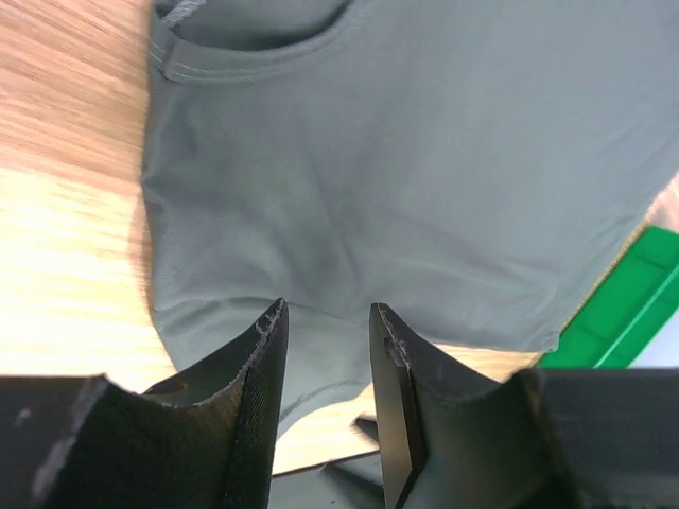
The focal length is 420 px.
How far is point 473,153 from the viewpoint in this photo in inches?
10.73

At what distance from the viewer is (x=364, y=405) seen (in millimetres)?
367

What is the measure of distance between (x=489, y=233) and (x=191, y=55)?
26.2 cm

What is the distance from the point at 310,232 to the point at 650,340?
0.625m

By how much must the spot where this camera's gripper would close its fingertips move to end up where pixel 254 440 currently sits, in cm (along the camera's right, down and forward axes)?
(-1.4, 1.8, -6.8)

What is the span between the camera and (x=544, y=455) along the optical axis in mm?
35

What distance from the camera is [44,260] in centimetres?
15.7

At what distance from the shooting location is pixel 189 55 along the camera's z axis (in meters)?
0.148

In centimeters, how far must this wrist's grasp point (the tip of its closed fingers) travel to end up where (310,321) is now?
11.9

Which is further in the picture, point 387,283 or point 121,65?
point 387,283

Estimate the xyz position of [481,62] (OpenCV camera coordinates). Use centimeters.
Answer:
(8.0, -11.0, 23.4)

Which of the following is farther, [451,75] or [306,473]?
[306,473]

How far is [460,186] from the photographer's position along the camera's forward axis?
28.4 centimetres

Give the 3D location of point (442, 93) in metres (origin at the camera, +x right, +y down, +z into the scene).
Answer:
(0.057, -0.090, 0.229)

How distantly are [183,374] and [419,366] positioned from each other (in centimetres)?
4.8

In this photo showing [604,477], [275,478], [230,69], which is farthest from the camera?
[275,478]

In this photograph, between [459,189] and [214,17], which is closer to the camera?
[214,17]

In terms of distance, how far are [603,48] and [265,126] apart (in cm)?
26.9

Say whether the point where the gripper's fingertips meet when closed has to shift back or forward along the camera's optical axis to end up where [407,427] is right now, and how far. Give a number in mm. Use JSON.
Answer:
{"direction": "back", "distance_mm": 74}

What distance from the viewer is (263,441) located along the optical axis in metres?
0.093

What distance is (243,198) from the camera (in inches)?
7.60

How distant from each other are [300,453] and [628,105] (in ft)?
1.364

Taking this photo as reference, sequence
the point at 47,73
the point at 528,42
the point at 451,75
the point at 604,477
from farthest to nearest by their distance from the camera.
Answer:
the point at 528,42 → the point at 451,75 → the point at 47,73 → the point at 604,477

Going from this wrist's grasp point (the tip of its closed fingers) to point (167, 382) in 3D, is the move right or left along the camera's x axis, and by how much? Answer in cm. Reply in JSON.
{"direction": "left", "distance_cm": 2.9}

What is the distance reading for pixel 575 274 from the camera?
0.499m

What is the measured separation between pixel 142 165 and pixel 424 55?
14.4 cm

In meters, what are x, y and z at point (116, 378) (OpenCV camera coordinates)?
(-0.110, 0.060, 0.203)
